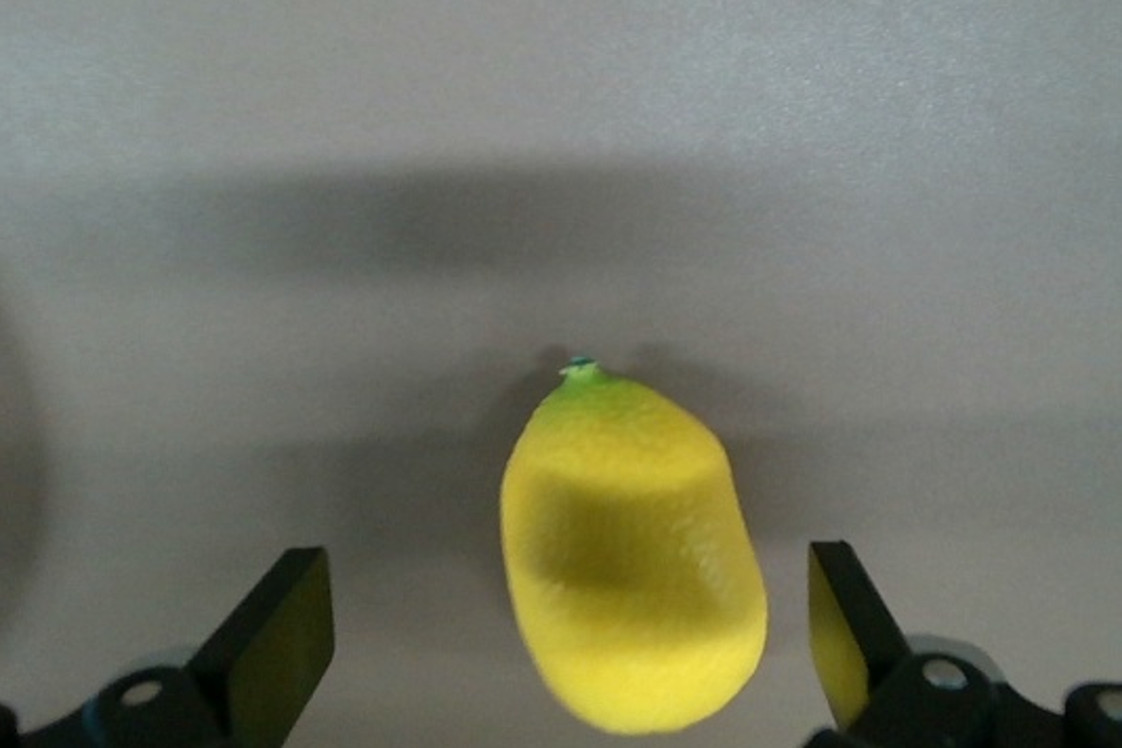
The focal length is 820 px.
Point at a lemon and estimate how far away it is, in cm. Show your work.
Pixel: (635, 587)
Opposite edges: (508, 578), (741, 511)
Apparent span = √((741 - 508)² + (578 - 511)²) = 242 px
True span ≈ 5.5 cm
Depth = focal length × true span / apparent span = 820 × 5.5 / 242 = 18.6 cm
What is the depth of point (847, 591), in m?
0.13
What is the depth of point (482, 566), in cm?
23.4
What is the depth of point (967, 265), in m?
0.22
